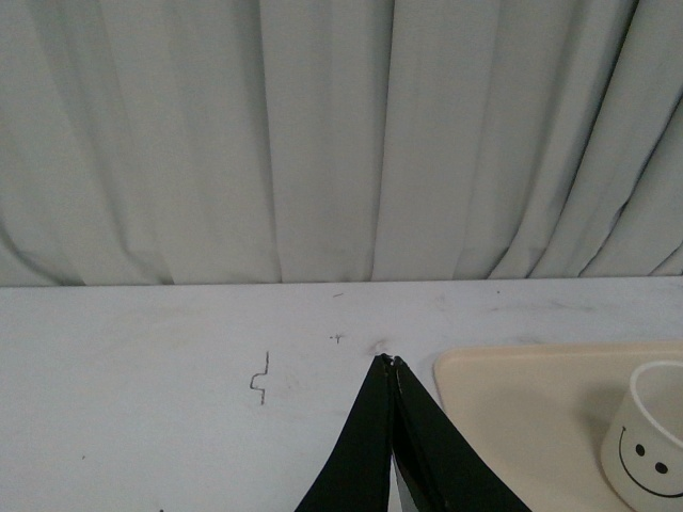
How far is the surface at (204, 210) from where the picture was taken? -> It's about 48.3 centimeters away.
From where the camera is, is the surface at (494, 246) the more distant one compared to the surface at (189, 494)? -> yes
The surface at (89, 410) is it farther from camera than the surface at (60, 485)? -> yes
How much distance separates the camera from the surface at (97, 187)? -> I'd say 46.0 centimeters.
What's the range from the camera to the surface at (676, 380)? -> 32.5 centimeters from the camera.
